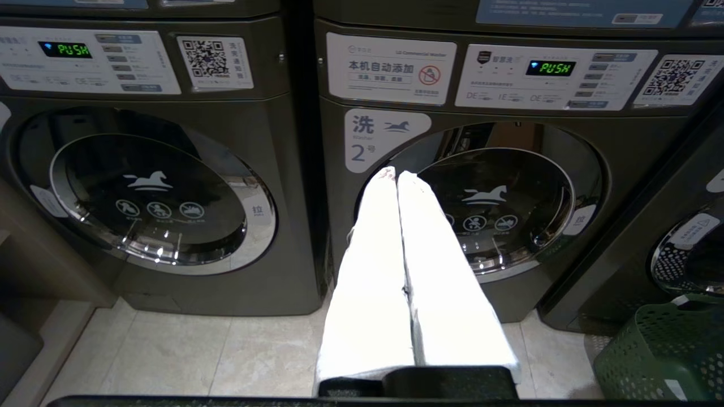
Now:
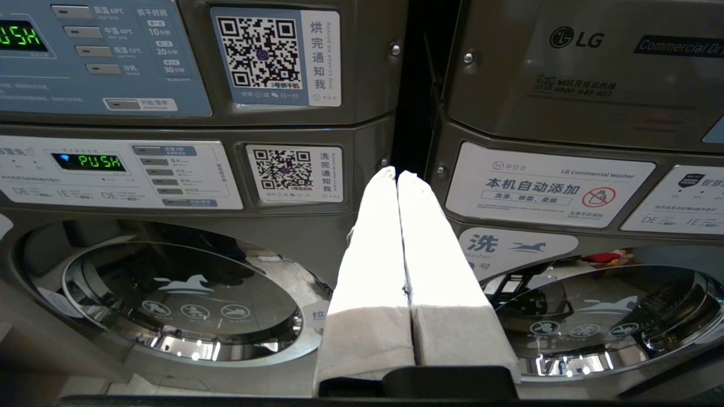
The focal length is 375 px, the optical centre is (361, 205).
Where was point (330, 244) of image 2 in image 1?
[253, 131]
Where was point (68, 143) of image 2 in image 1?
[49, 32]
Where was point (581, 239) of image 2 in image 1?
[432, 117]
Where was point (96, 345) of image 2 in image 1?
[81, 260]
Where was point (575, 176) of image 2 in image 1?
[406, 56]
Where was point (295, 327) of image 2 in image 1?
[242, 225]
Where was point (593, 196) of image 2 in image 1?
[425, 74]
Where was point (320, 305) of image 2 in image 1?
[258, 200]
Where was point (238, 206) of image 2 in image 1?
[178, 91]
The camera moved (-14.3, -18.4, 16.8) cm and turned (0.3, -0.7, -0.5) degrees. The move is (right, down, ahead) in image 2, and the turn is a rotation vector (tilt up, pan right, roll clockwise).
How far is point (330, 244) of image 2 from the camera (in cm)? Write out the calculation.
Same point in image 1: (253, 131)
Lens distortion: small
Corrected for the turn = (253, 131) rotated by (-0.3, 0.7, 0.5) degrees = (259, 132)
Disparity in y = 132 - 244 = -112 px
Pixels from centre = 132 - 205 = -73 px
Depth = (focal length * move down - pixels from centre * move ahead) / disparity = (375 * (-18.4) - (-73) * 16.8) / (-112) = (-6900 - (-1226.4)) / (-112) = -5673.6 / (-112) = 50.7 cm
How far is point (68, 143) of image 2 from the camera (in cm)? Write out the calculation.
Same point in image 1: (49, 32)
Lens distortion: small
Corrected for the turn = (49, 32) rotated by (-0.3, 0.7, 0.5) degrees = (59, 33)
Disparity in y = 33 - 143 = -110 px
Pixels from centre = 33 - 205 = -172 px
Depth = (focal length * move down - pixels from centre * move ahead) / disparity = (375 * (-18.4) - (-172) * 16.8) / (-110) = (-6900 - (-2889.6)) / (-110) = -4010.4 / (-110) = 36.5 cm
